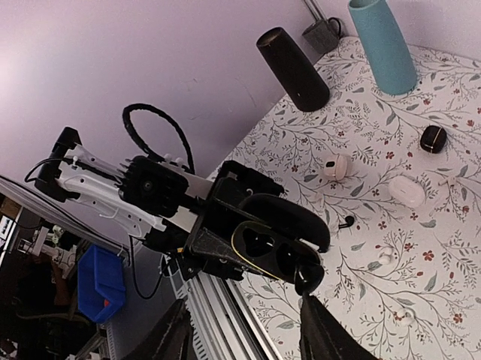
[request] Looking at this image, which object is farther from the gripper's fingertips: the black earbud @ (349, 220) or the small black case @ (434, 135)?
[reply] the small black case
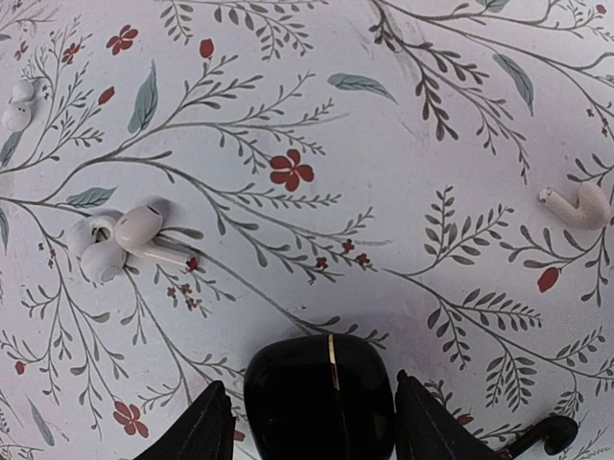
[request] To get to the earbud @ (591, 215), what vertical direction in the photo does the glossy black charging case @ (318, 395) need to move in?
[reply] up
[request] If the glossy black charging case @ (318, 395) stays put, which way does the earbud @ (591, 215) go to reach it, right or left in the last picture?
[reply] left
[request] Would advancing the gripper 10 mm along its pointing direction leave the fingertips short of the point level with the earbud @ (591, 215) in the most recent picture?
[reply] yes
